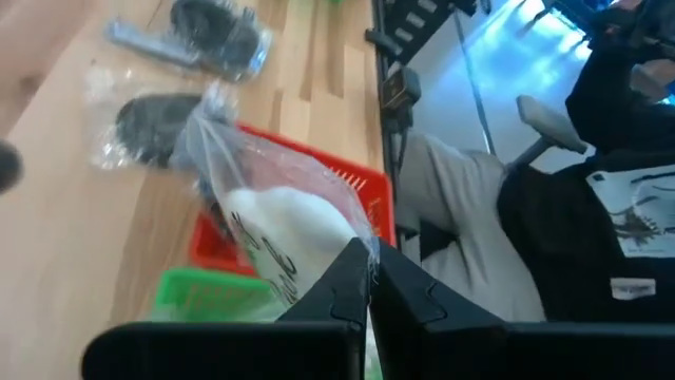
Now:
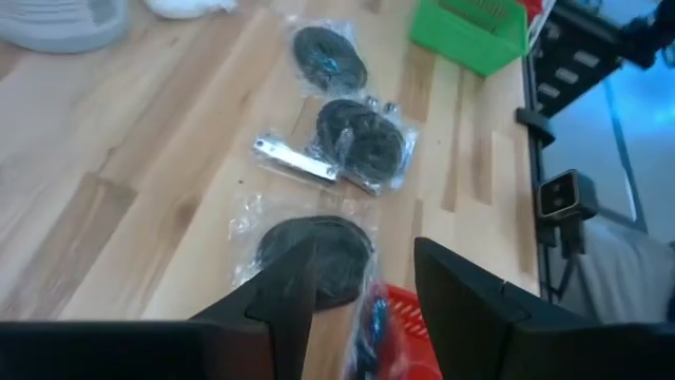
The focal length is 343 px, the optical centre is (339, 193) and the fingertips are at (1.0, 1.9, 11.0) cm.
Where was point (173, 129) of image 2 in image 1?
out of view
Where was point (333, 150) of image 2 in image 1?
[189, 39]
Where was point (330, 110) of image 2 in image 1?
[184, 3]
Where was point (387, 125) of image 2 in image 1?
[242, 22]
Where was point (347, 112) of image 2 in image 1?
[201, 7]
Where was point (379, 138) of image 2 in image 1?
[234, 32]
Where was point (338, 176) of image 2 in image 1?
[196, 62]
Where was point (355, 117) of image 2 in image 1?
[210, 11]
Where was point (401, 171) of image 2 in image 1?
[257, 62]
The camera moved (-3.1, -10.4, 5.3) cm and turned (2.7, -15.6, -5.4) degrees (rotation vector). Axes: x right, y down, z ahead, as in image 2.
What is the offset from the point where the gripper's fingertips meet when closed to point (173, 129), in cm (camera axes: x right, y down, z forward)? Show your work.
Match in image 1: out of view, so can't triangulate
Depth by eye: about 28.8 cm
Right of the camera: about -14.1 cm
Down from the camera: about -5.4 cm
Offset = (right, down, depth) - fingertips = (-14.1, -5.4, 28.8) - (1.0, 1.9, 11.0) = (-15.1, -7.3, 17.8) cm
Would the fingertips close on that exact spot? no
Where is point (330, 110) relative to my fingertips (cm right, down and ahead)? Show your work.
Match in image 1: (184, 3)
Lens distortion: small
Without the rotation = (184, 3) rotated by (-2.7, 15.6, 5.4) degrees = (304, 28)
Shift in y = 28 - 110 = -82 px
Pixels from centre = 28 - 193 = -165 px
Depth = (focal length * move down - pixels from centre * move ahead) / shift = (343 * (-10.4) - (-165) * 5.3) / (-82) = (-3567.2 - (-874.5)) / (-82) = -2692.7 / (-82) = 32.8 cm
Right of the camera = (x - centre x) * depth / focal length = (330 - 339) * 32.8 / 343 = -0.9 cm
Down from the camera = (y - centre y) * depth / focal length = (110 - 193) * 32.8 / 343 = -7.9 cm
Offset = (right, down, depth) - fingertips = (-0.9, -7.9, 32.8) - (1.0, 1.9, 11.0) = (-1.9, -9.8, 21.8) cm
Would the fingertips close on that exact spot? no
